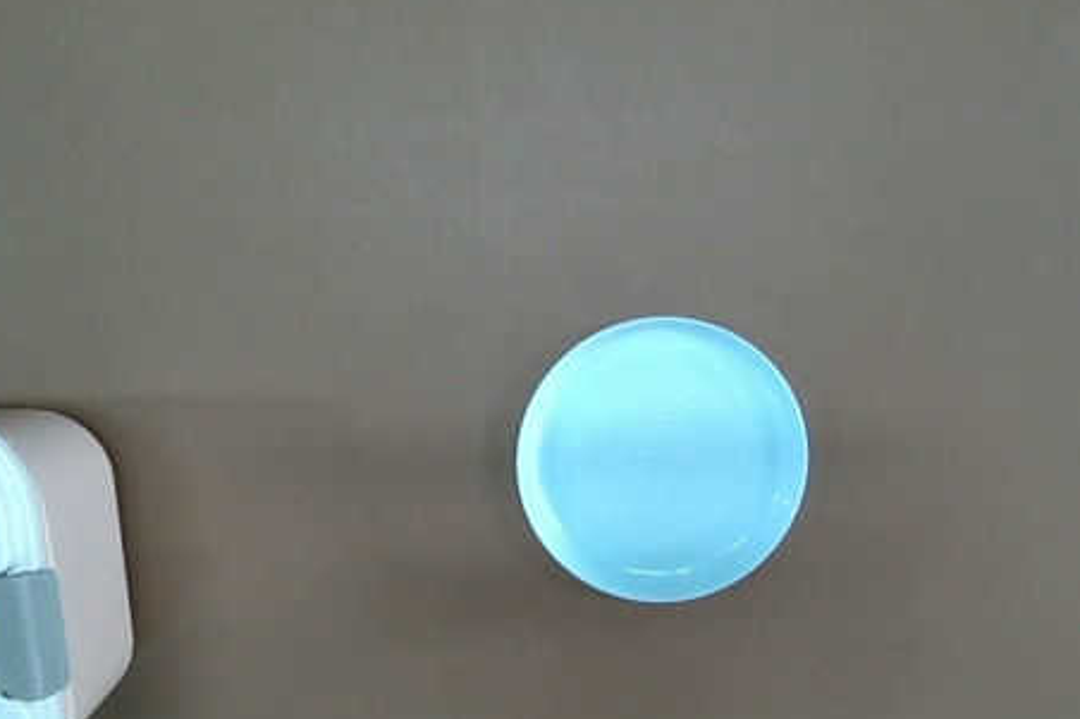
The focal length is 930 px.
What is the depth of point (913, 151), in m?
0.57
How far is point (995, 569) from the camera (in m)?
0.62
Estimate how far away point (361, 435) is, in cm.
59.8
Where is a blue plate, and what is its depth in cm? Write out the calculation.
Position in the image: (665, 459)
Opposite edges: (517, 461), (808, 461)
Apparent size = 808 - 517 = 291 px
Real size: about 18.5 cm
Distance from the camera = focal length * real size / apparent size = 930 * 18.5 / 291 = 59.1 cm
